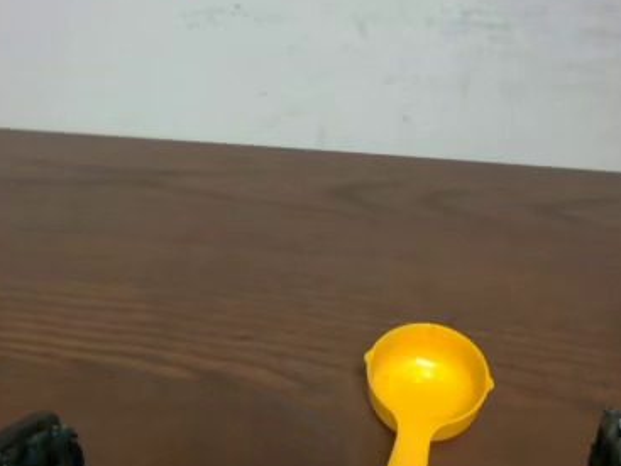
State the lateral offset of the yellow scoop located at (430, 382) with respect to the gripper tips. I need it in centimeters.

right 5.2 cm

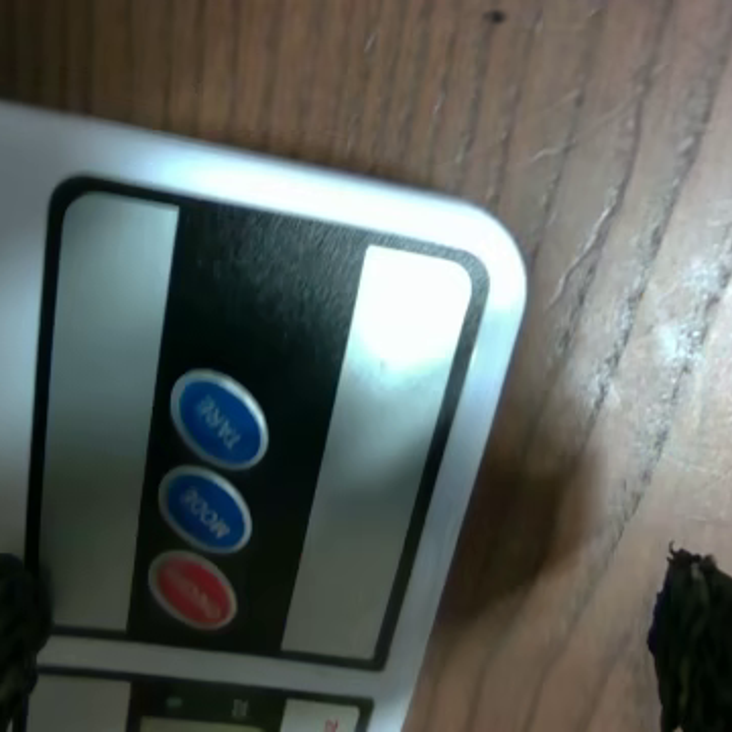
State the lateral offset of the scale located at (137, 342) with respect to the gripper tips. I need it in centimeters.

left 2.7 cm

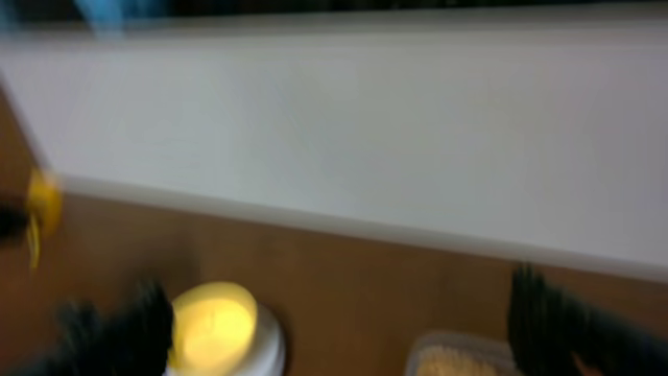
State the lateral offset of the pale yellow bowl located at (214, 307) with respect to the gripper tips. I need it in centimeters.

left 14.9 cm

